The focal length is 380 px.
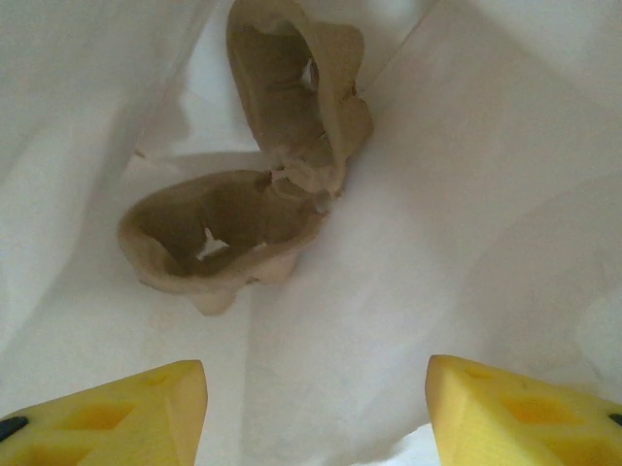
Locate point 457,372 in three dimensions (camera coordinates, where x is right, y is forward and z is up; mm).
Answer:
(31, 80, -29)

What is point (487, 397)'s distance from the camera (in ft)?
0.23

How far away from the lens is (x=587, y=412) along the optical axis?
2.51 inches

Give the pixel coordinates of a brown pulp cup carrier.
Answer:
(233, 228)

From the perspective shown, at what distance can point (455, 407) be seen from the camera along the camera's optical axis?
3.03 inches

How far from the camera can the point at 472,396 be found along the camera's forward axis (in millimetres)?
70

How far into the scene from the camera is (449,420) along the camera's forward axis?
0.08 meters

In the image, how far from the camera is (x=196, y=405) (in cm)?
8.9

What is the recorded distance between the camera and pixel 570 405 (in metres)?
0.07

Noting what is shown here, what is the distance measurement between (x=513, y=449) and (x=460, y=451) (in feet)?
0.07

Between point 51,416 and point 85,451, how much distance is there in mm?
14

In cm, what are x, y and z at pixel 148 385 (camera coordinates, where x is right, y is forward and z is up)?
(-3.3, 7.7, -3.1)

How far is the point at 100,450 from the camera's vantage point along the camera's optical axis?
0.182 feet
